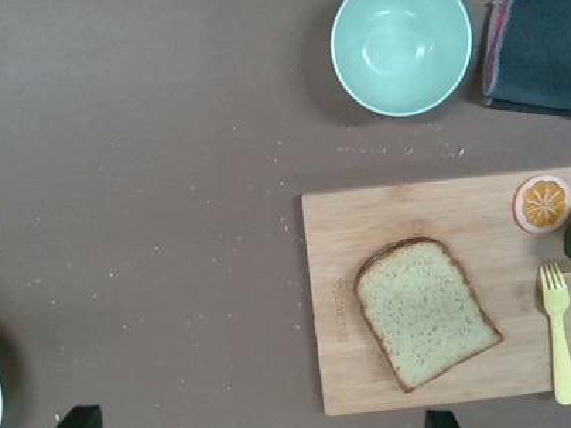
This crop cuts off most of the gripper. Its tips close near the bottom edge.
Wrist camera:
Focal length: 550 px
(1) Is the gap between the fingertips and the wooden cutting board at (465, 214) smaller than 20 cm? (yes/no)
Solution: no
